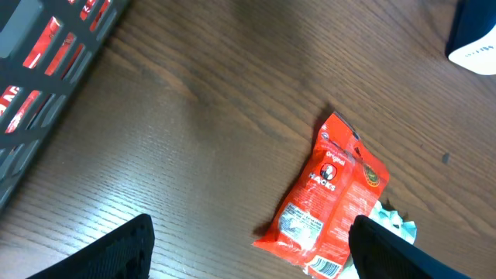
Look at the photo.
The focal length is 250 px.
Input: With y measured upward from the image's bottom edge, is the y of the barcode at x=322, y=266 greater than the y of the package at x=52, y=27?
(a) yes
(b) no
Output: (b)
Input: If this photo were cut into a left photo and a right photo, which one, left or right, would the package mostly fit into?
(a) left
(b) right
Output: (a)
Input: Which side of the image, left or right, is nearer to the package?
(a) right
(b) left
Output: (b)
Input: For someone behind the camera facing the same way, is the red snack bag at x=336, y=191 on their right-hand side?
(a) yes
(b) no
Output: (a)
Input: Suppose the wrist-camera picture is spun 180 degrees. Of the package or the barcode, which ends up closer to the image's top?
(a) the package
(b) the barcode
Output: (b)
